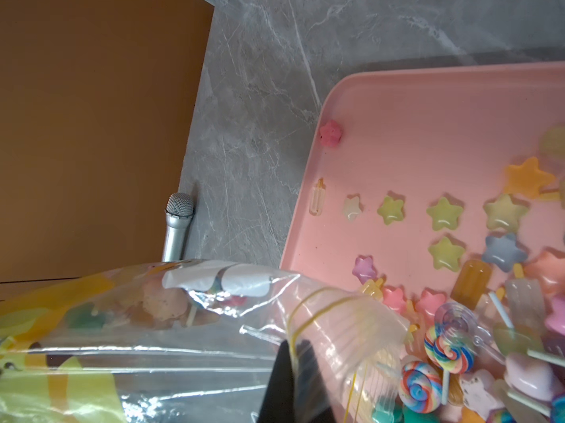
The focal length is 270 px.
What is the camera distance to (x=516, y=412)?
0.129 meters

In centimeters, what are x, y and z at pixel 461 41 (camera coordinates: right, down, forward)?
(12.8, -11.3, 18.0)

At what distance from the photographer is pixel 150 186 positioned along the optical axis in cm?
60.6

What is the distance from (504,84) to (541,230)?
0.280ft

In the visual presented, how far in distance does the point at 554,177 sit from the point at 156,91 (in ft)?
2.035

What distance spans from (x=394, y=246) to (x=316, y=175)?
0.346ft

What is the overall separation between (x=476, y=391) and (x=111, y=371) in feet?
0.617

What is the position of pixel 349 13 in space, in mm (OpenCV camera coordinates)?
(68, -188, 262)

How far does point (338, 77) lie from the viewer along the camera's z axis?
0.266 metres

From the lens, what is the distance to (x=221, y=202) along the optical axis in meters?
0.437

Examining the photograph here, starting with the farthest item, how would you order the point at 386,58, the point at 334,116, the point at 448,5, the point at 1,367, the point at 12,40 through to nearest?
1. the point at 12,40
2. the point at 334,116
3. the point at 386,58
4. the point at 448,5
5. the point at 1,367

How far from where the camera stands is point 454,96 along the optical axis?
0.178 metres

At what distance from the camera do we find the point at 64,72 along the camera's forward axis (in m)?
0.477

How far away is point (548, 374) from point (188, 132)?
25.34 inches

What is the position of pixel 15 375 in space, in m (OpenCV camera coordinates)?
(-0.123, 0.071, 0.133)

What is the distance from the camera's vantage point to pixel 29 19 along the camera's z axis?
1.435ft

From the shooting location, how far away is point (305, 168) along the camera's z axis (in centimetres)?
27.2

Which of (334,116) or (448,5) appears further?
(334,116)

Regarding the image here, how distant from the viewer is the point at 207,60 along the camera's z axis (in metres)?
0.533

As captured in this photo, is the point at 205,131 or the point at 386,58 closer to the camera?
the point at 386,58

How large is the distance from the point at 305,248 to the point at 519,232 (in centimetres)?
17.5

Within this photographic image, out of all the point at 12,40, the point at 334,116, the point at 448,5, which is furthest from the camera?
the point at 12,40

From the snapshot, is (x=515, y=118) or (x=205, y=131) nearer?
(x=515, y=118)
